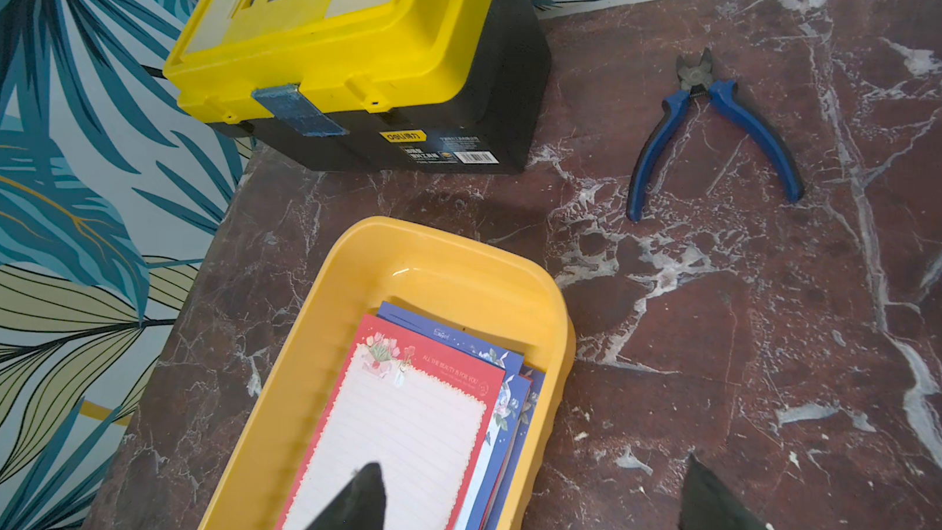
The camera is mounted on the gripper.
The up/down move of the end effector in its own frame that lines it up with the storage box at pixel 362,45 is 3.5 in up.
The axial distance from the jaws to the storage box at pixel 362,45 is 9.2 in.
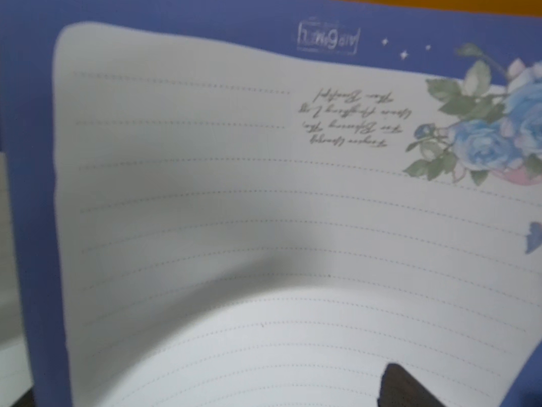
The up/down move of the end effector in its own frame that lines it up with the stationery paper at pixel 345,249 is 0.6 in up.
The axial distance from the jaws to the stationery paper at pixel 345,249 is 1.4 in.
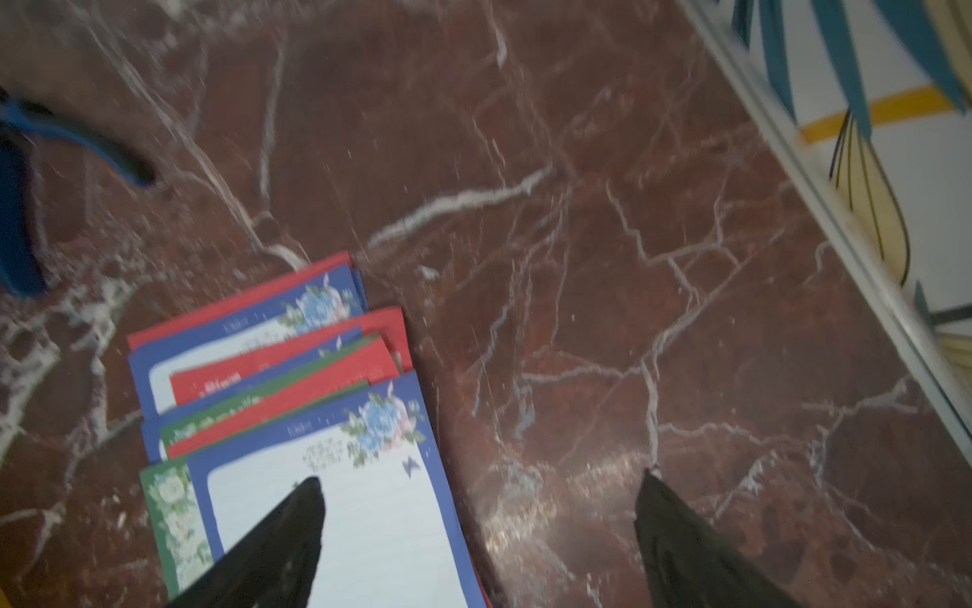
The axial distance from the jaws to the blue floral sheet at pixel 325,300 is 5.6 in.
